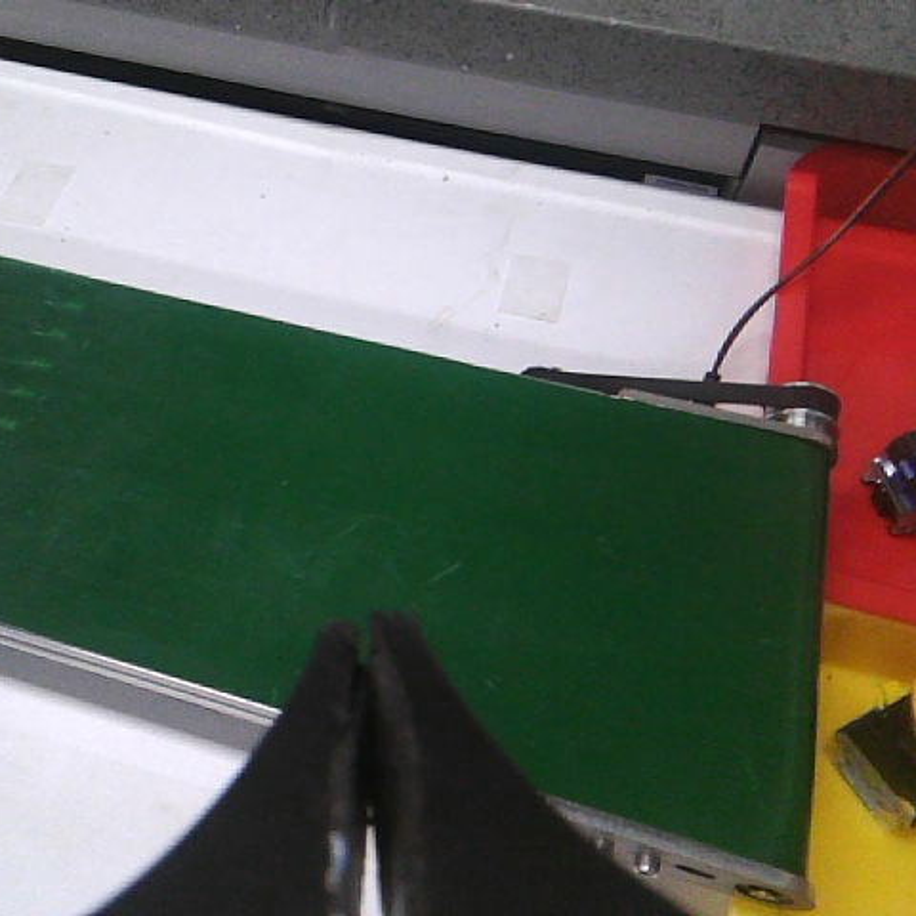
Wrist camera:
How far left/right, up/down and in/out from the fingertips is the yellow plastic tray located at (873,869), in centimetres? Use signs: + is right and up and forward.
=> [+17.3, -18.1, +14.9]
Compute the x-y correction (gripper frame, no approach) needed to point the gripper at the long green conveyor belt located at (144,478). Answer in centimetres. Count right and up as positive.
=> [-8.0, -6.1]
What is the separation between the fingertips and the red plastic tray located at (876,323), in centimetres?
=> 41.5
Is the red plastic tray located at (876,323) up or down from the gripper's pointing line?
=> down
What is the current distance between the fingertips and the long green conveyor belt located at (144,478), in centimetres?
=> 23.6
